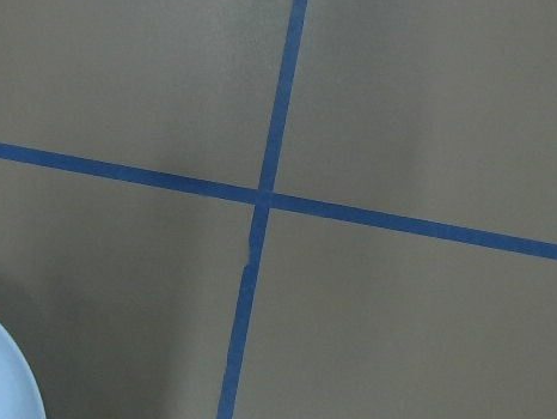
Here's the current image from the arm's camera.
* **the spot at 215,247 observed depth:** 357 mm
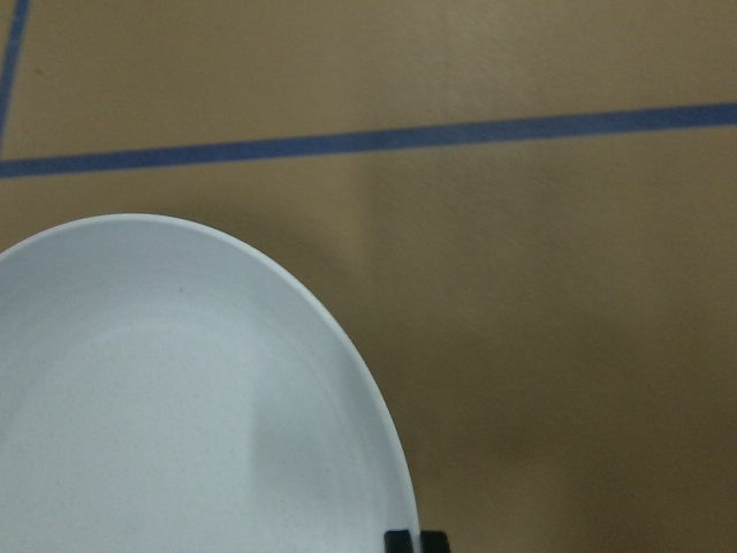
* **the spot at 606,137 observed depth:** 224 mm
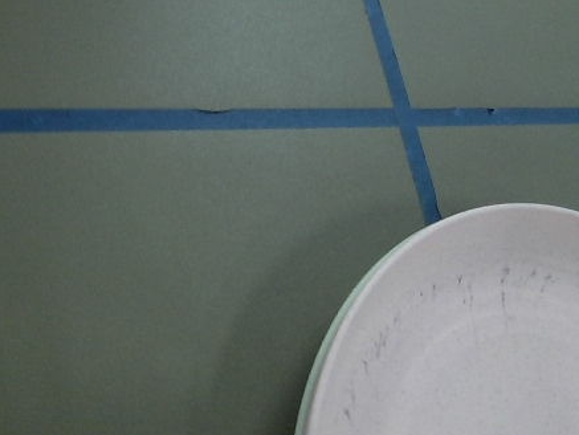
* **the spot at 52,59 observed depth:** 247 mm
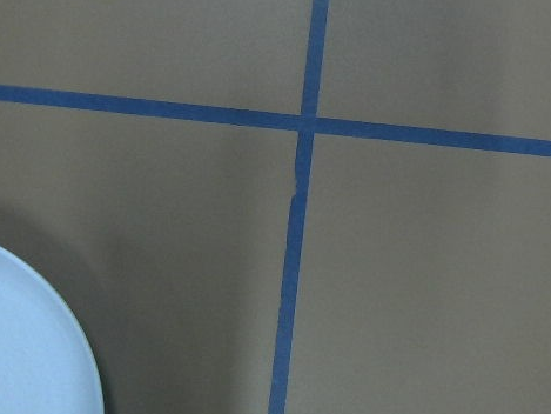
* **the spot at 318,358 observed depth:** 332 mm
